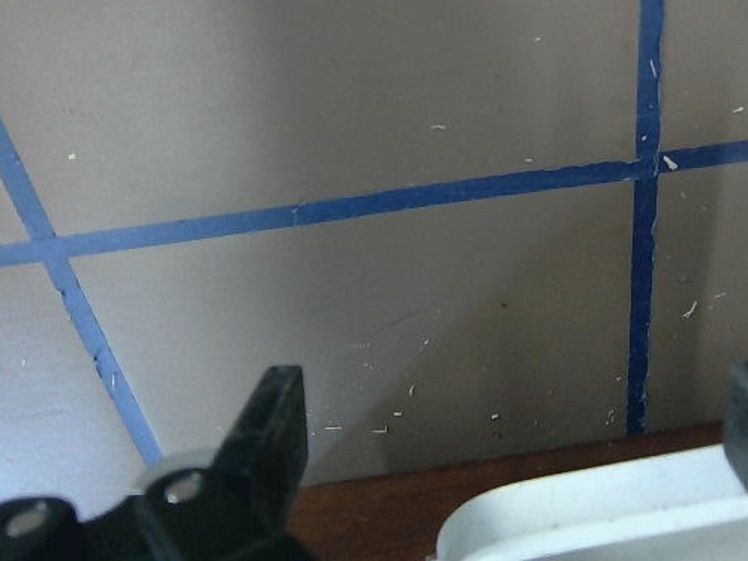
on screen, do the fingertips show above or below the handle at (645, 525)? Above
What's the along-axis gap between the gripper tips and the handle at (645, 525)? 33 millimetres
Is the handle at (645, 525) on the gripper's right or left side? Right
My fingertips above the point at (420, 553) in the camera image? Yes
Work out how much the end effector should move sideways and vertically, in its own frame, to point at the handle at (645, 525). 41 millimetres right, then 64 millimetres down
